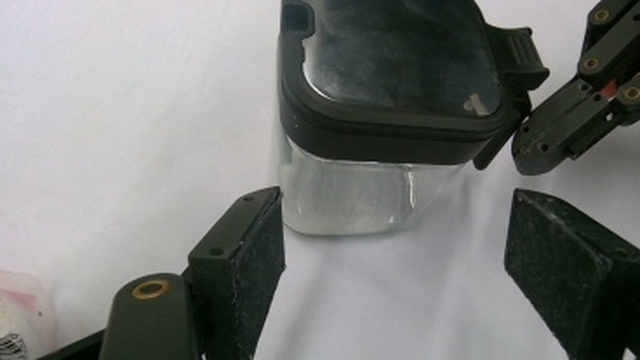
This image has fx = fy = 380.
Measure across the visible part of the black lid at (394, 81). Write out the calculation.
Physical span ≈ 7.1 cm
Edge pixels: (282, 81), (503, 81)
Span in the image = 503 − 282 = 221 px
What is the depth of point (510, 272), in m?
0.103
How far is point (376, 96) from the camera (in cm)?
10.8
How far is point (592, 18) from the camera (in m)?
0.161
